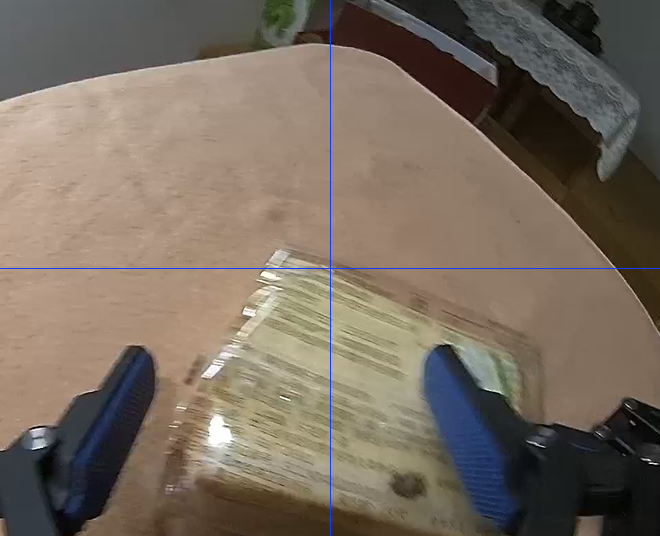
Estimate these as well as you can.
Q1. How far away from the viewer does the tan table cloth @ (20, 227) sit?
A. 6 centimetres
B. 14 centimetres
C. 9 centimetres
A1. B

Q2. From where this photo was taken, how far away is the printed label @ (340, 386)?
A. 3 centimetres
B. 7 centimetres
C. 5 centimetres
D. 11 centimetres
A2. D

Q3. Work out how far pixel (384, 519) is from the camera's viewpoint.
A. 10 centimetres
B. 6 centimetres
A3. A

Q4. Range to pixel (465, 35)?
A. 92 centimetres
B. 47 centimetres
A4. A

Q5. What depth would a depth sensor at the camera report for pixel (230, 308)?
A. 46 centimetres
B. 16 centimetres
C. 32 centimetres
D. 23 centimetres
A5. B

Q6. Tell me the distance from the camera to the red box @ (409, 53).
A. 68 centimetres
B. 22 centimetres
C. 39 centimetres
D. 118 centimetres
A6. A

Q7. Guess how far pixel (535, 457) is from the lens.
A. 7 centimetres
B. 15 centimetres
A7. A

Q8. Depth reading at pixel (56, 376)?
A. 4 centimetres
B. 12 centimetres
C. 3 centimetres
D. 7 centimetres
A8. B

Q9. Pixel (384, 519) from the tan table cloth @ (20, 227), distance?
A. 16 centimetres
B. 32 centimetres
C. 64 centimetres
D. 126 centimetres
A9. A

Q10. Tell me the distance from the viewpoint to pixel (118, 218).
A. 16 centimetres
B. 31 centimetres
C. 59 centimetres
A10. A

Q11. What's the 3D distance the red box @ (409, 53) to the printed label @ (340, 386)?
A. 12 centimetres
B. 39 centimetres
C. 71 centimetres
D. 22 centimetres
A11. C

